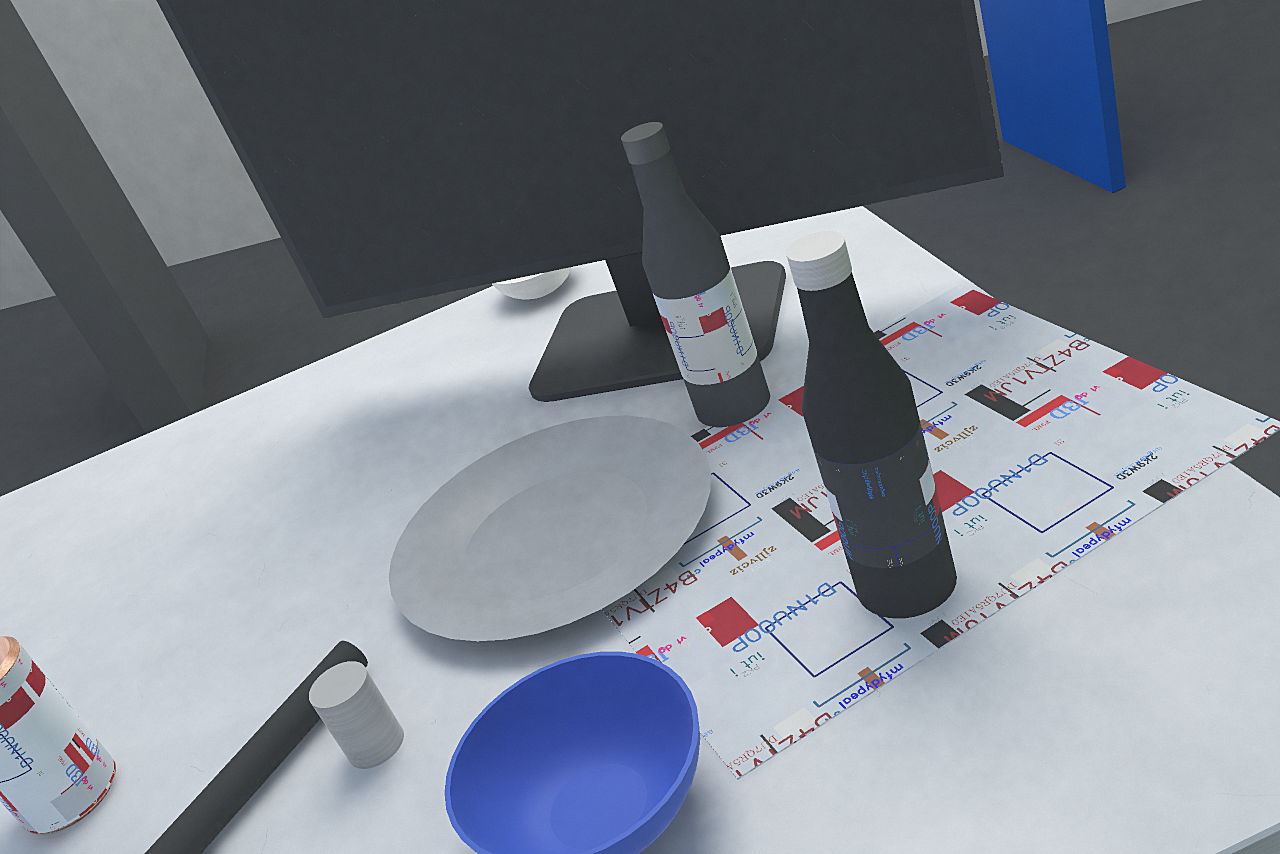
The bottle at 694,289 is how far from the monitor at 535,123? 22.7 cm
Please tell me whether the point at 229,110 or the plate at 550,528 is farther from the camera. the point at 229,110
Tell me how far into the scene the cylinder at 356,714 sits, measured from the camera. 72.9 cm
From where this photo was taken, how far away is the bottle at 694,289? 86.9 cm
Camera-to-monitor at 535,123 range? 98.9 cm
